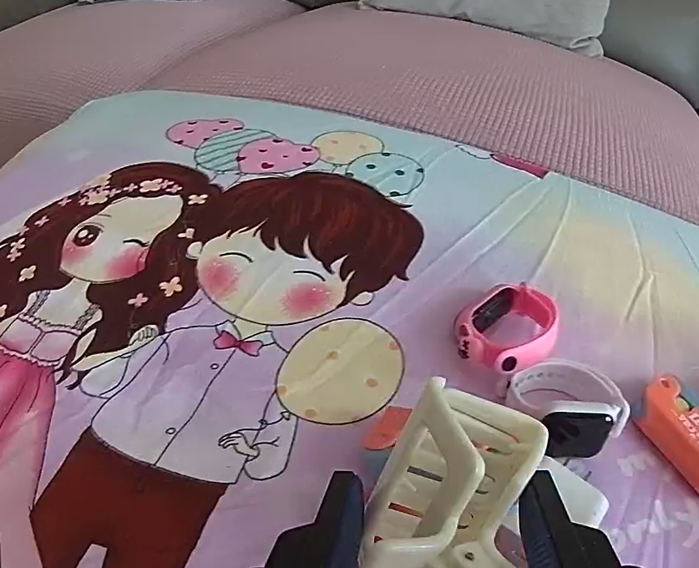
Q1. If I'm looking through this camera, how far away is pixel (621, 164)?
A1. 0.457 meters

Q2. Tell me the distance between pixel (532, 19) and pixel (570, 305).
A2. 0.627 meters

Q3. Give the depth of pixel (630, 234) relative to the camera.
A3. 0.350 meters

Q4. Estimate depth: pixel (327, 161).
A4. 0.388 meters

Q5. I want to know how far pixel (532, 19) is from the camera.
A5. 0.710 meters

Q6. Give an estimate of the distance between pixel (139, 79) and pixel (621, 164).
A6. 0.604 meters

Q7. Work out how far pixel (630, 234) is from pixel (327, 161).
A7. 0.239 meters

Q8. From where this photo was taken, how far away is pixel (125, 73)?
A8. 0.633 meters

